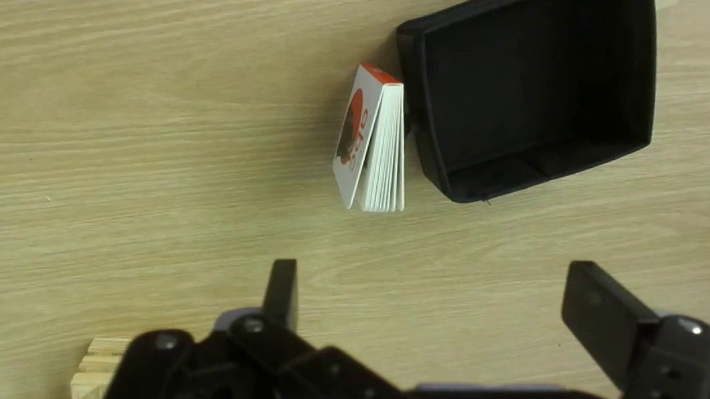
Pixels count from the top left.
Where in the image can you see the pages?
(387, 151)

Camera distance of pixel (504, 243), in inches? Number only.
19.0

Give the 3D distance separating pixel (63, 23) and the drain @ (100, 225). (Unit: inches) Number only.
no drain in view

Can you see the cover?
yes

